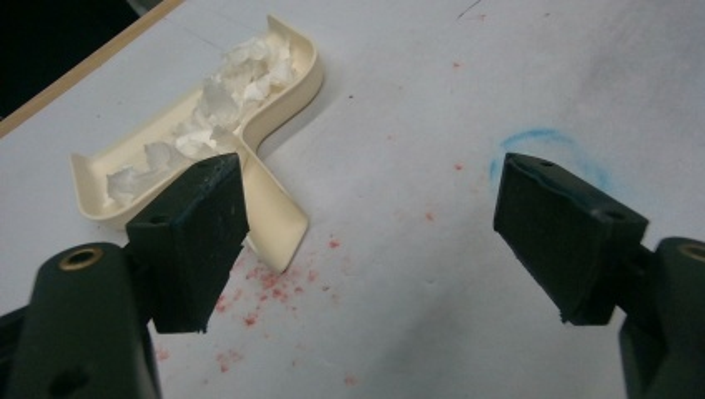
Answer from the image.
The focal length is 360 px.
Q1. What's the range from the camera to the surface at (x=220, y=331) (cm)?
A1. Around 16.4 cm.

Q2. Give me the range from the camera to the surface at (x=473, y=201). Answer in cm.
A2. Close to 16.0 cm.

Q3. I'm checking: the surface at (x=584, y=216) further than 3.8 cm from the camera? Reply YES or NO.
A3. YES

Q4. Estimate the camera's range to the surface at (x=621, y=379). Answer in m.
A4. About 0.114 m from the camera.

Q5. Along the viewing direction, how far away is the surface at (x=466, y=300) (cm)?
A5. 14.0 cm from the camera.

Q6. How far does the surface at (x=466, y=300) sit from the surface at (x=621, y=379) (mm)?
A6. Straight line: 52 mm.

